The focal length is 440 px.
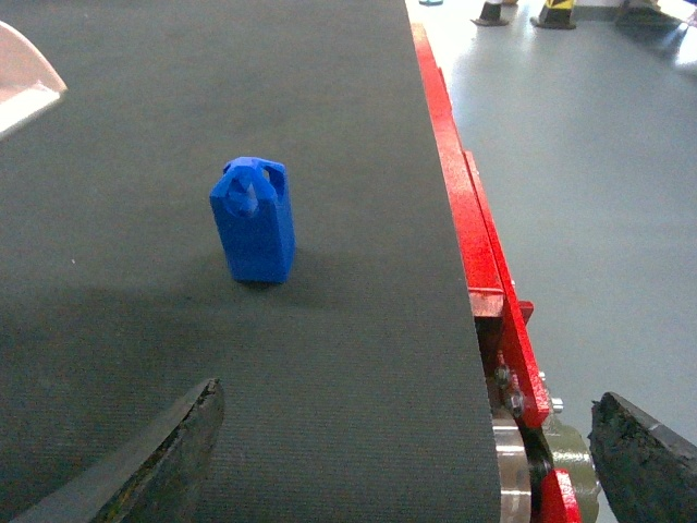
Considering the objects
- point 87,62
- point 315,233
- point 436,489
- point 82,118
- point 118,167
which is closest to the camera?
point 436,489

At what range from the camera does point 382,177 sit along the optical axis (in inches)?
17.84

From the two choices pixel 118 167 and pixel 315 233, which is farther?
pixel 118 167

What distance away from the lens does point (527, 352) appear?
0.301 m

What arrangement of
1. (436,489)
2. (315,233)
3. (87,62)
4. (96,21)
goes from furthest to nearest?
(96,21)
(87,62)
(315,233)
(436,489)

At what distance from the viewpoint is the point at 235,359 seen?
0.290m

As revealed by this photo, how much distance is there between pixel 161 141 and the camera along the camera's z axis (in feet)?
1.654

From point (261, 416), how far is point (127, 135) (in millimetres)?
411

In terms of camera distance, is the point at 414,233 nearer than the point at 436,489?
No

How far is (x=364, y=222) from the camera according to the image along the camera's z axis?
0.396m

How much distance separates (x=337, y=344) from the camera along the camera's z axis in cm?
30.0

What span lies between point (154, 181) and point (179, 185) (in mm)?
30

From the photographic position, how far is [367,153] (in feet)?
1.601

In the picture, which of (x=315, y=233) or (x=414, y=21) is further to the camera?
(x=414, y=21)

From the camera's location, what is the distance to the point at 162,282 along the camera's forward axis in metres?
0.338

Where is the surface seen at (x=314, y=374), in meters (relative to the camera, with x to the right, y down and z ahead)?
(-0.028, 0.068, 0.284)

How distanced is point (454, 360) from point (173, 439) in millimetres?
239

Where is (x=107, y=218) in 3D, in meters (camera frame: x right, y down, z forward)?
(-0.229, -0.047, 0.395)

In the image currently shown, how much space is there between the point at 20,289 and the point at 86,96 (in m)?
0.378

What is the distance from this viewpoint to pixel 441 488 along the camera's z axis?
0.239 meters

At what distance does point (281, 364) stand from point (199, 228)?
16.6cm

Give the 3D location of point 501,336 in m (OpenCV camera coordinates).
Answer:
(0.110, 0.051, 0.332)

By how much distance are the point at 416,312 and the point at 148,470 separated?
262 millimetres
